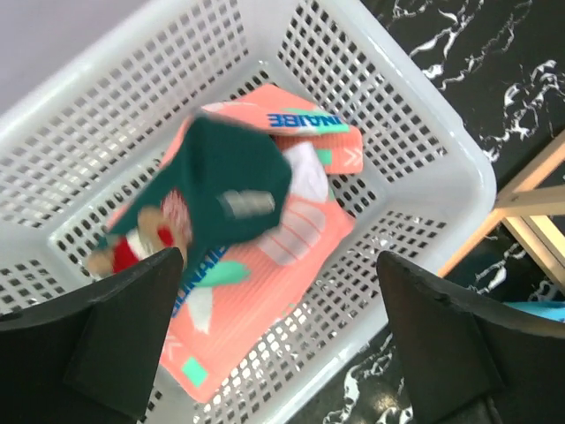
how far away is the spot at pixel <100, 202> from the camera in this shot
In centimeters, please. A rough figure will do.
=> 31cm.
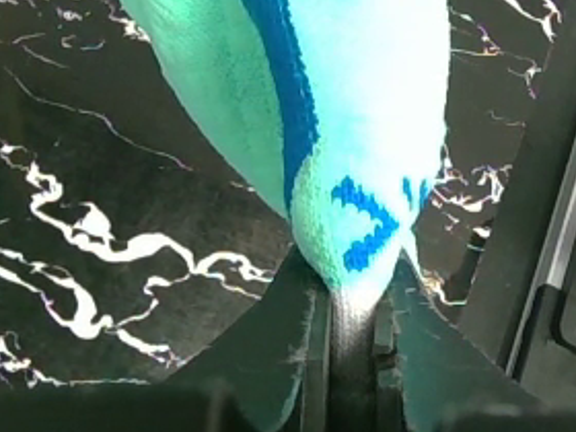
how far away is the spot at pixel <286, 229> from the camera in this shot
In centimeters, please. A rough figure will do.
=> 45cm.
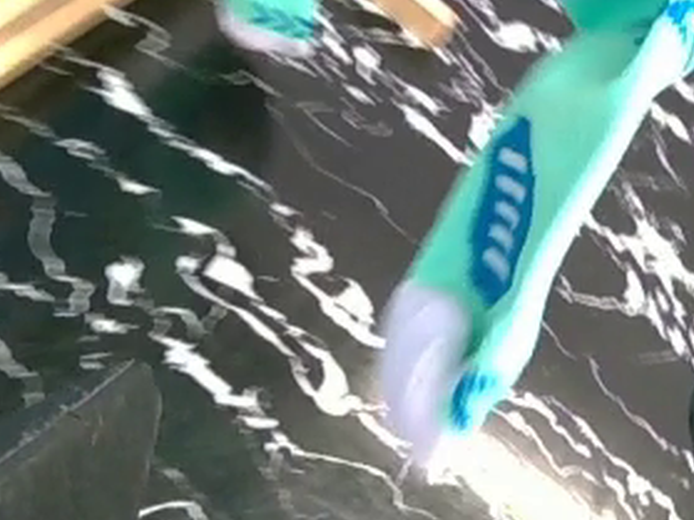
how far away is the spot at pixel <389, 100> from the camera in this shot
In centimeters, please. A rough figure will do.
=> 54cm.
